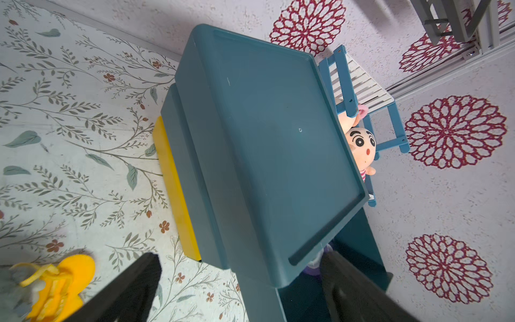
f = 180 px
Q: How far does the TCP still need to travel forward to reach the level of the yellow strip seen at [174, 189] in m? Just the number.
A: 0.156
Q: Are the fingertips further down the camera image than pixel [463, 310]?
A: no
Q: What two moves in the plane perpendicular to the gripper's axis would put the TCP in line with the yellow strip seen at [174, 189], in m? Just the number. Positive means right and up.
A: -0.103, -0.068
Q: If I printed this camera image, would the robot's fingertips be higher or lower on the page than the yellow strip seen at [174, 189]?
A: lower
